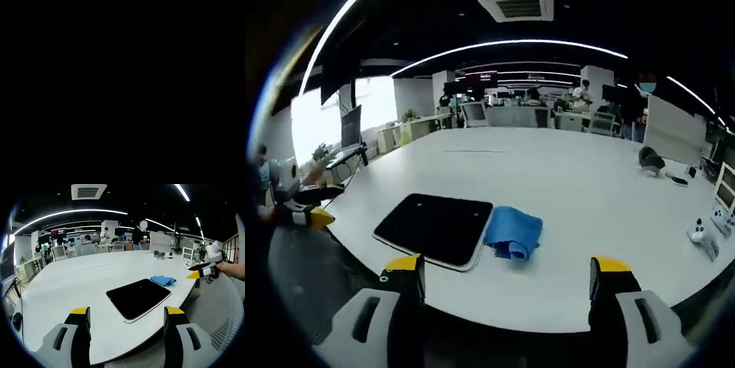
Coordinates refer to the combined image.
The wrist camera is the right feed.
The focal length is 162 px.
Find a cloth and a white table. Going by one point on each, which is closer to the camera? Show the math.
Cloth: at (512, 232), depth ~ 21.0 cm
White table: at (575, 192), depth ~ 35.4 cm
Comparison: 21.0 < 35.4
Answer: cloth
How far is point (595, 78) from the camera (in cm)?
303.2
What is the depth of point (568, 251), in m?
0.214
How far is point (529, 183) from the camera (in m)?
0.399
